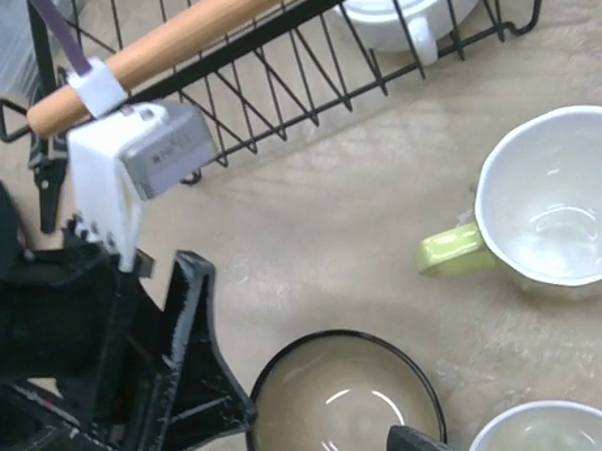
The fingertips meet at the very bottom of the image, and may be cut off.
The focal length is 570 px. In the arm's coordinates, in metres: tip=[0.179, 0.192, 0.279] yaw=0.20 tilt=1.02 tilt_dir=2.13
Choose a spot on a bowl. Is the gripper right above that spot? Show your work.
Bowl: pixel (340, 389)
Where the gripper would land: (429, 417)
Offset right in the image ≈ -0.057 m
Offset up in the image ≈ 0.021 m
Image right, in the arm's axes = (cos(yaw), sin(yaw)) = (cos(0.20), sin(0.20)) = (0.980, 0.199)
Image up, in the arm's axes = (-sin(yaw), cos(yaw)) = (-0.199, 0.980)
Move = offset right * image right + offset up * image up = -0.057 * (0.980, 0.199) + 0.021 * (-0.199, 0.980) = (-0.060, 0.009) m
Goal = tip + move = (0.179, 0.192) + (-0.060, 0.009) = (0.119, 0.201) m
Distance to move = sqrt((-0.060)^2 + 0.009^2) = 0.061 m
Lined up (within 0.02 m)? 0.061 >= 0.02, so no
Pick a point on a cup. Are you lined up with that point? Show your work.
Cup: pixel (583, 176)
Where the gripper would land: (429, 417)
Offset right in the image ≈ 0.099 m
Offset up in the image ≈ 0.119 m
Image right, in the arm's axes = (cos(yaw), sin(yaw)) = (cos(0.20), sin(0.20)) = (0.980, 0.199)
Image up, in the arm's axes = (-sin(yaw), cos(yaw)) = (-0.199, 0.980)
Move = offset right * image right + offset up * image up = 0.099 * (0.980, 0.199) + 0.119 * (-0.199, 0.980) = (0.073, 0.136) m
Goal = tip + move = (0.179, 0.192) + (0.073, 0.136) = (0.252, 0.328) m
Distance to move = sqrt(0.073^2 + 0.136^2) = 0.154 m
Lined up (within 0.02 m)? 0.154 >= 0.02, so no
